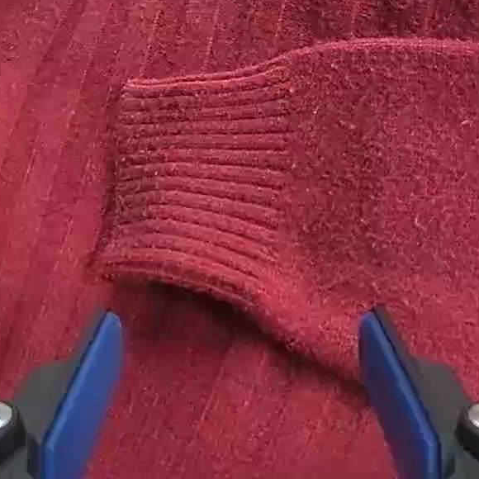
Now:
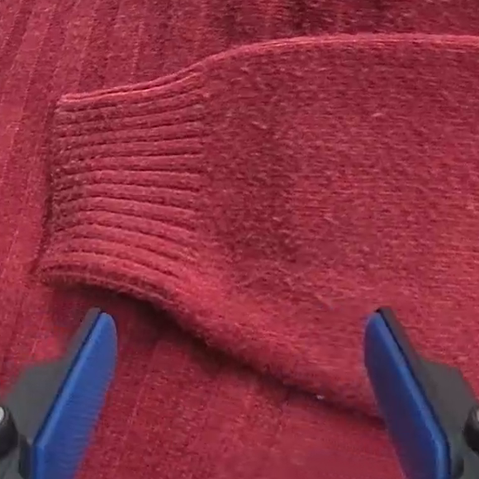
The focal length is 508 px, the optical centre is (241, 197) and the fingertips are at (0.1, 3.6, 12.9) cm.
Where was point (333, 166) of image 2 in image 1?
[422, 171]
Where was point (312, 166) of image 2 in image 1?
[401, 170]
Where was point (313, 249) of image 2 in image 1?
[400, 253]
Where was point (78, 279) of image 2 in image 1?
[151, 277]
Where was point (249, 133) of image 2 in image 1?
[336, 132]
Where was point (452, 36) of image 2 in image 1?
out of view
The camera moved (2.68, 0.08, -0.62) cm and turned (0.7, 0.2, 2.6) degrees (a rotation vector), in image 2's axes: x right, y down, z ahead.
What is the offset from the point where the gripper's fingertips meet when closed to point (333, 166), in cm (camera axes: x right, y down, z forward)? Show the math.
Match in image 1: (422, 171)
Lens distortion: small
Without the rotation = (422, 171) rotated by (-0.7, -0.2, -2.6) degrees = (419, 169)
Shift in x = 419 - 333 = 86 px
Pixels from centre = 419 - 241 = 178 px
Depth = (focal length × move right - pixels from centre × move ahead) / shift = (508 × 2.68 - 178 × (-0.62)) / 86 = (1361.44 - (-110.36)) / 86 = 1471.8 / 86 = 17.1 cm
Right of the camera = (x - centre x) × depth / focal length = (333 - 241) × 17.1 / 508 = 3.1 cm
Down from the camera = (y - centre y) × depth / focal length = (166 - 197) × 17.1 / 508 = -1.0 cm
Offset = (right, down, depth) - fingertips = (3.1, -1.0, 17.1) - (0.1, 3.6, 12.9) = (3.0, -4.6, 4.2) cm
Between the fingers? no
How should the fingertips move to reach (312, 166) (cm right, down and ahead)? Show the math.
Match in image 1: (401, 170)
Lens distortion: small
Without the rotation = (401, 170) rotated by (-0.7, -0.2, -2.6) degrees = (398, 169)
Shift in x = 398 - 312 = 86 px
Pixels from centre = 398 - 241 = 157 px
Depth = (focal length × move right - pixels from centre × move ahead) / shift = (508 × 2.68 - 157 × (-0.62)) / 86 = (1361.44 - (-97.34)) / 86 = 1458.78 / 86 = 17.0 cm
Right of the camera = (x - centre x) × depth / focal length = (312 - 241) × 17.0 / 508 = 2.4 cm
Down from the camera = (y - centre y) × depth / focal length = (166 - 197) × 17.0 / 508 = -1.0 cm
Offset = (right, down, depth) - fingertips = (2.4, -1.0, 17.0) - (0.1, 3.6, 12.9) = (2.3, -4.6, 4.1) cm
Between the fingers? no
